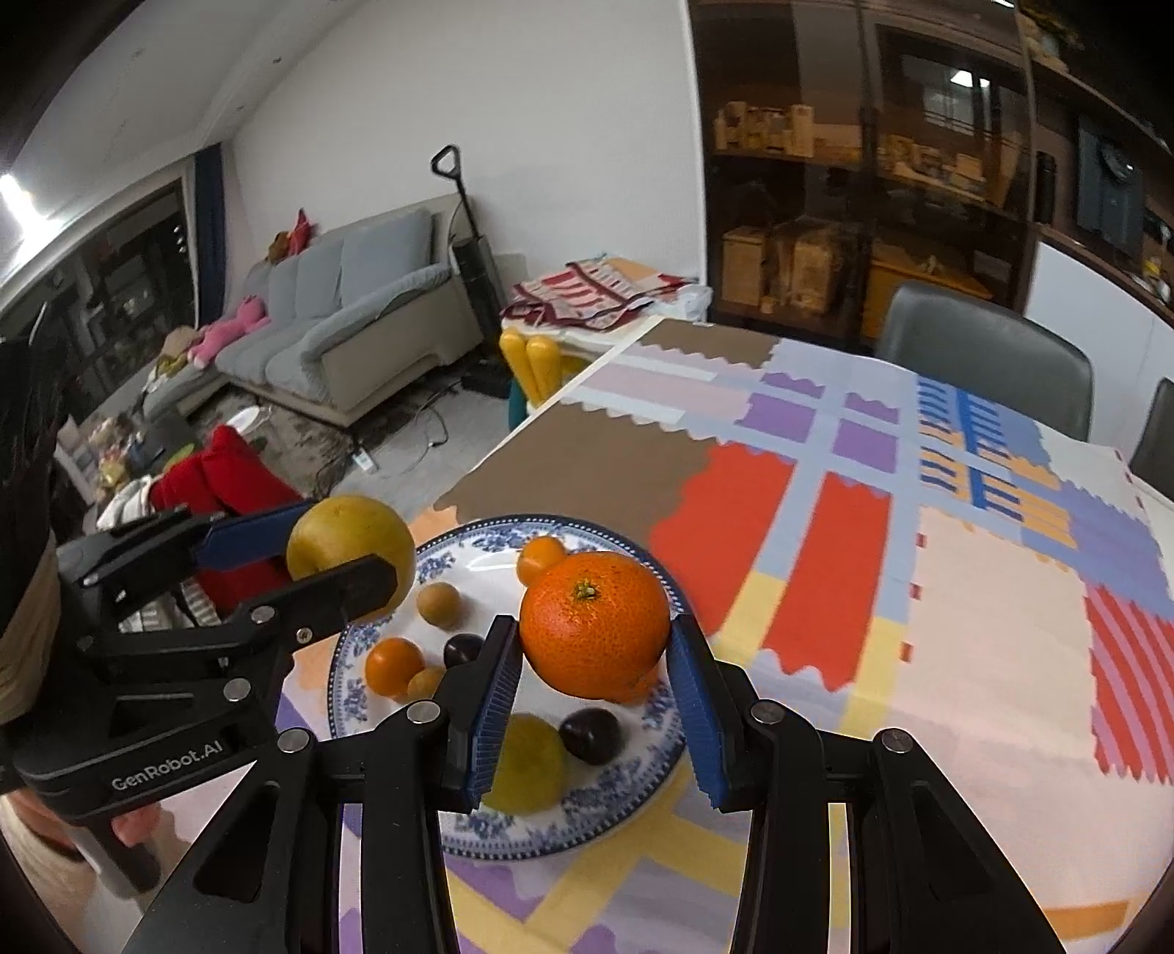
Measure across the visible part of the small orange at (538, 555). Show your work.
True size ~ 3.2 cm
Edge pixels: (516, 572), (558, 540)
Size in pixels = sqrt((558 - 516)**2 + (572 - 540)**2) = 53 px
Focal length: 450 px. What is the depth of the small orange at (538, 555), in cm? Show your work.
Distance = focal length * true size / size in pixels = 450 * 3.2 / 53 = 27.2 cm
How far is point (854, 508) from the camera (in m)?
0.304
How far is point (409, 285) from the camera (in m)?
1.594
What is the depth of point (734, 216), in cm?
102.9
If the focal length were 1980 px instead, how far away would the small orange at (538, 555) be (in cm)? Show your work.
Distance = focal length * true size / size in pixels = 1980 * 3.2 / 53 = 119.5 cm
